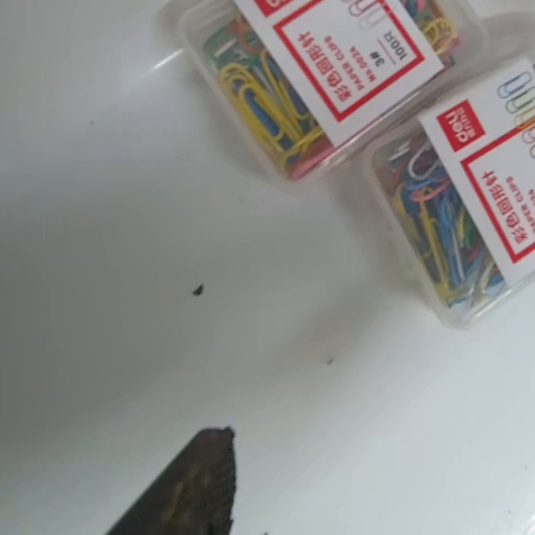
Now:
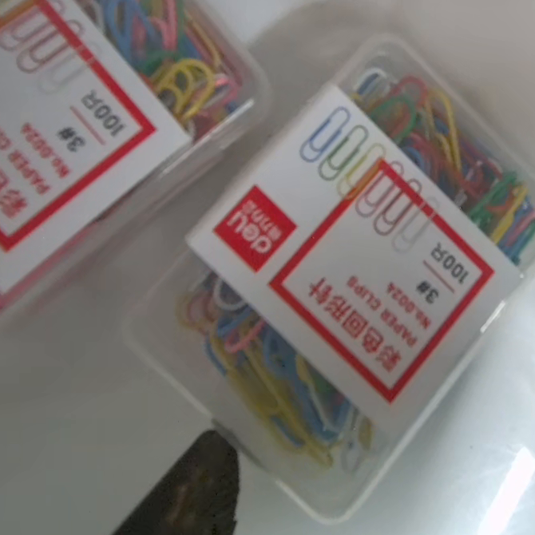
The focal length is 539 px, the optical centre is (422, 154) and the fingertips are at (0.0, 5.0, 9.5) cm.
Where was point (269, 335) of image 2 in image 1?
[442, 199]
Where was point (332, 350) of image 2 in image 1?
[487, 216]
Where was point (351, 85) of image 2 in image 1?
[532, 61]
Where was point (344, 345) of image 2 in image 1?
[495, 216]
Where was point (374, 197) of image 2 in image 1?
[534, 133]
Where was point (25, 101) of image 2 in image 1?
[352, 32]
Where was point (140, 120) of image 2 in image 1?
[416, 52]
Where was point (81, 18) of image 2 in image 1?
out of view
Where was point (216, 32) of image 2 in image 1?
[457, 6]
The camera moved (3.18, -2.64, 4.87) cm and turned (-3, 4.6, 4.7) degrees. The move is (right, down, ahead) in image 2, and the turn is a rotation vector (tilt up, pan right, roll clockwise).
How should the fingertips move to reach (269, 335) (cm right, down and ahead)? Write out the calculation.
Match in image 1: (442, 199)
Lens distortion: small
With the camera's turn undone = (442, 199) rotated by (3, -4.6, -4.7) degrees = (401, 171)
Shift in y = 171 - 335 = -164 px
Pixels from centre = 171 - 154 = 17 px
Depth = (focal length · move down - pixels from centre · move ahead) / shift = (539 · (-2.64) - 17 · 4.87) / (-164) = (-1422.96 - 82.79) / (-164) = -1505.75 / (-164) = 9.2 cm
Right of the camera ≈ -2.6 cm
Down from the camera ≈ 2.9 cm
From the fingertips = (right, down, depth) - fingertips = (-2.6, 2.9, 9.2) - (0.0, 5.0, 9.5) = (-2.6, -2.1, -0.3) cm
Would closing now pinch that exact spot? no
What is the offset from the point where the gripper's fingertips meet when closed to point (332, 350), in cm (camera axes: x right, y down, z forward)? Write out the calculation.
Match in image 1: (487, 216)
Lens distortion: small
With the camera's turn undone = (487, 216) rotated by (3, -4.6, -4.7) degrees = (447, 184)
Shift in y = 184 - 350 = -166 px
Pixels from centre = 184 - 154 = 30 px
Depth = (focal length · move down - pixels from centre · move ahead) / shift = (539 · (-2.64) - 30 · 4.87) / (-166) = (-1422.96 - 146.1) / (-166) = -1569.06 / (-166) = 9.5 cm
Right of the camera ≈ -1.6 cm
Down from the camera ≈ 3.2 cm
From the fingertips = (right, down, depth) - fingertips = (-1.6, 3.2, 9.5) - (0.0, 5.0, 9.5) = (-1.6, -1.8, 0.0) cm
Would closing now pinch that exact spot? maybe
